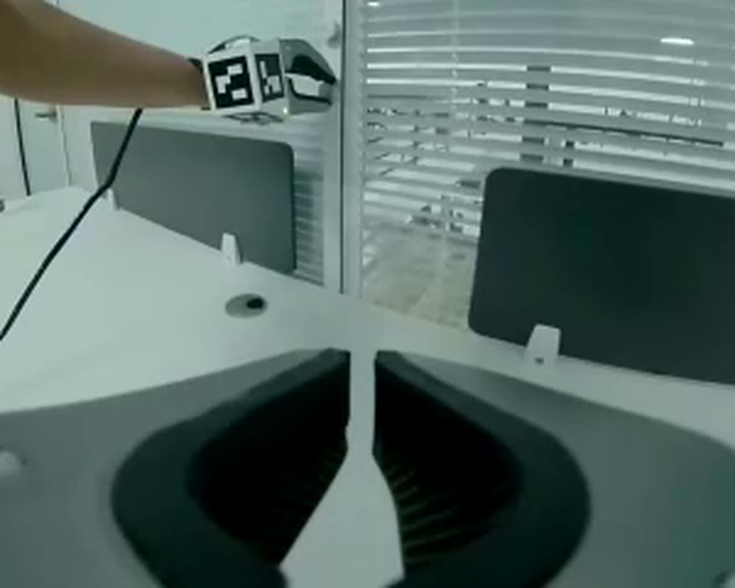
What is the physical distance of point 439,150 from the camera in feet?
1.492

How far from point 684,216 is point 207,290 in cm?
68.5

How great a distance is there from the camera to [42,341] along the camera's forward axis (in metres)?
0.467

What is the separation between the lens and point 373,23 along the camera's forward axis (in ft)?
1.339

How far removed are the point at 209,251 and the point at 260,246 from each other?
154mm

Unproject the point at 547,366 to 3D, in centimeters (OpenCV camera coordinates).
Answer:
(22.7, 10.1, 47.0)

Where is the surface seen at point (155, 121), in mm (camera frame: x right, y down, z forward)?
(-498, -369, 715)

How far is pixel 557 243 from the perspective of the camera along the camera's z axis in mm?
410

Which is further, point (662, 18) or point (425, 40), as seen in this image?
point (425, 40)

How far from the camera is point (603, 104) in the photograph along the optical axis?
0.338m

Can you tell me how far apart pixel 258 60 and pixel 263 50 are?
17 mm

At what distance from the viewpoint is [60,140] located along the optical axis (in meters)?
1.077

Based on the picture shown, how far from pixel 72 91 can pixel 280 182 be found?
13.63 inches

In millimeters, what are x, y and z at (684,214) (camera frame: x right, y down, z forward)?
(342, -60, 327)

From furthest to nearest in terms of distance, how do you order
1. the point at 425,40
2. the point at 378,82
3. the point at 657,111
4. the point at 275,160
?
the point at 275,160 > the point at 378,82 > the point at 425,40 > the point at 657,111

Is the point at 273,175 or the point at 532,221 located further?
the point at 273,175

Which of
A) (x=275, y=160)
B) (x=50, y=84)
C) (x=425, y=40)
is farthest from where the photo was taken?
(x=275, y=160)

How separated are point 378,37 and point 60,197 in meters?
1.171

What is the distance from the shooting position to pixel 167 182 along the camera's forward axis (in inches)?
28.94

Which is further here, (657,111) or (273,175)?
(273,175)

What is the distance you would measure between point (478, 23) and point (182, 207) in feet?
2.244

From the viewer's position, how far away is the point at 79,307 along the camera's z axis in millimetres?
545

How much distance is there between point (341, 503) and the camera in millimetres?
339
